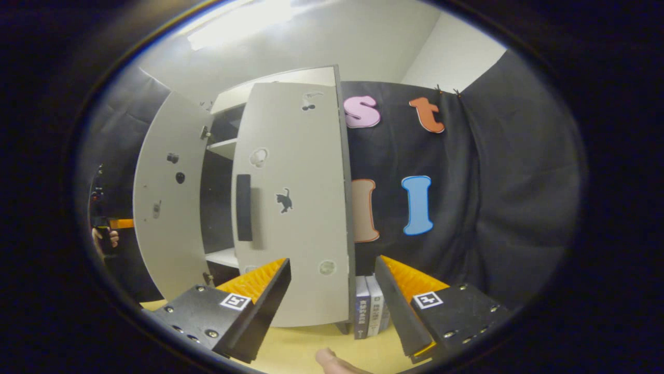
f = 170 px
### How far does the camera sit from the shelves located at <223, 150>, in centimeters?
53.8 cm

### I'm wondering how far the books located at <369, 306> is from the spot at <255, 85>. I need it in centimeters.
78.1 cm

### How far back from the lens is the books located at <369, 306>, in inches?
13.6 in

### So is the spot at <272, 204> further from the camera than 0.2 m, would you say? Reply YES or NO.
YES

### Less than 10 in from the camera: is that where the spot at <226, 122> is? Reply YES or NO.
NO

